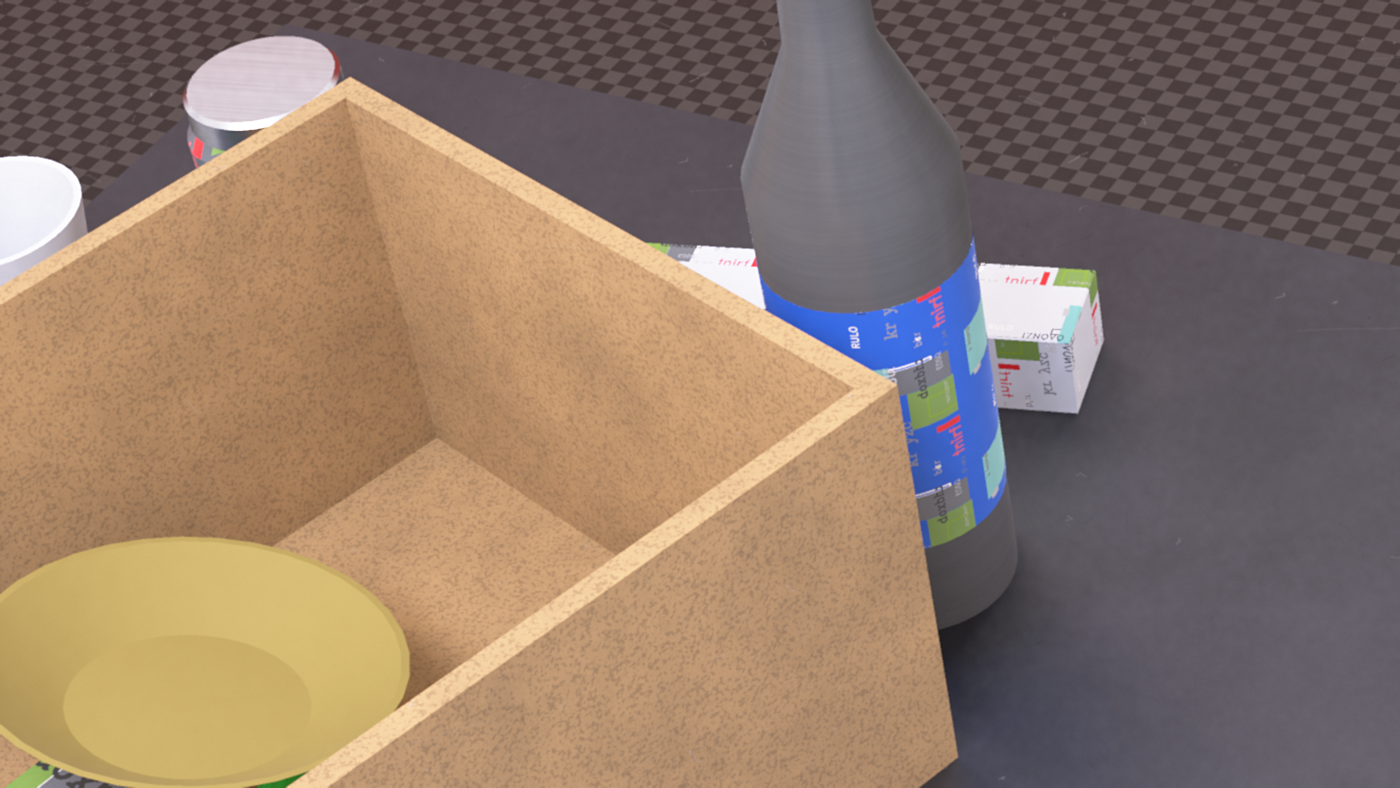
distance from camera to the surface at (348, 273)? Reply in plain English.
It's roughly 1.38 metres from the lens.

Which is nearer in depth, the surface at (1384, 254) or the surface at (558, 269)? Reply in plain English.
The nearer one is the surface at (558, 269).

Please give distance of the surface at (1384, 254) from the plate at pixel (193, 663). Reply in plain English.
Just about 1.39 metres.

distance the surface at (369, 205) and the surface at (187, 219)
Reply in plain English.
Straight line: 0.08 metres.

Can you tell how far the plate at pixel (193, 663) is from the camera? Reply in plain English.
It's 1.28 metres away.

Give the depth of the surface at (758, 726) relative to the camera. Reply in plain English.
I'd say 1.18 metres.

